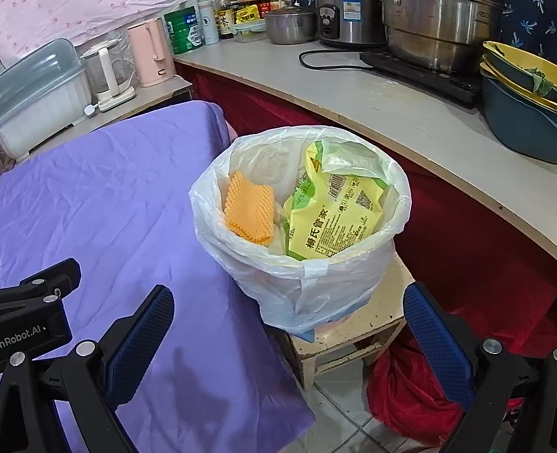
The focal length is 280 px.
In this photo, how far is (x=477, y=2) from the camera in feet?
0.956

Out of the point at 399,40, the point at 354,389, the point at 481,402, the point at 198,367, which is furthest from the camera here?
the point at 354,389

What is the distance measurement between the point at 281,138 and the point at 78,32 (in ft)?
3.223

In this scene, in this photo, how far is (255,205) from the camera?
35.8 centimetres

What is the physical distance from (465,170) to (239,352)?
0.341 m

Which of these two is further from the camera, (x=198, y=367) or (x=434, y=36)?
(x=434, y=36)

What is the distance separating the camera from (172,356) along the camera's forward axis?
0.782 ft

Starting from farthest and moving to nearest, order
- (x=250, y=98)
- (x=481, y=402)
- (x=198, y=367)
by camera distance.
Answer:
(x=250, y=98)
(x=198, y=367)
(x=481, y=402)

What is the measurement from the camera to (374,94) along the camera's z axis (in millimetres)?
462

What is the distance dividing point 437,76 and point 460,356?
543 millimetres

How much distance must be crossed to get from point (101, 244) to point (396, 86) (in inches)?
23.20

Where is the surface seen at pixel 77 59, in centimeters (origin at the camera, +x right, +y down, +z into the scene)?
(-68.0, -53.9, 64.7)

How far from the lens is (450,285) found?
0.493 m

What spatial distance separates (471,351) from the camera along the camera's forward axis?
0.065m

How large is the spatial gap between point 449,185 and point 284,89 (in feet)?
1.165

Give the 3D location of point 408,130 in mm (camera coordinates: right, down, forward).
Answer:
(193, -140, 373)

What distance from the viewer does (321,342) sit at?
0.458 m

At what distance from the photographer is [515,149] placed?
0.322 meters

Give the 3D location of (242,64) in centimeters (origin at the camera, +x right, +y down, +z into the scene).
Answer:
(-10.1, -43.1, 67.1)

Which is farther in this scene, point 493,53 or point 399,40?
point 399,40

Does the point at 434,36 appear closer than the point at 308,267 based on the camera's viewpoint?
No

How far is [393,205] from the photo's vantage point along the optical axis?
31.4 cm

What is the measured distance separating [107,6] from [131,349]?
120.1cm
